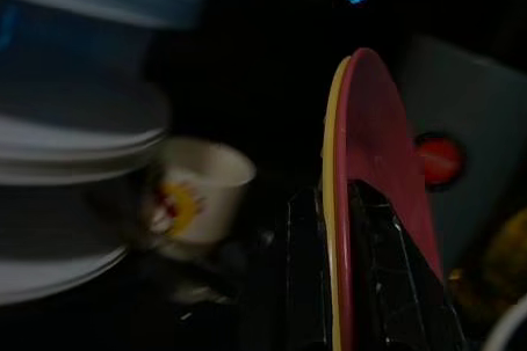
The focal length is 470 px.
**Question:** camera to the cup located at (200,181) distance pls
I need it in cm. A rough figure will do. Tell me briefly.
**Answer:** The estimated depth of the cup located at (200,181) from the camera is 36 cm.

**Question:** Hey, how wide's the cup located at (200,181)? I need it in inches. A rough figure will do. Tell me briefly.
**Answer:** The estimated width of the cup located at (200,181) is 3 in.

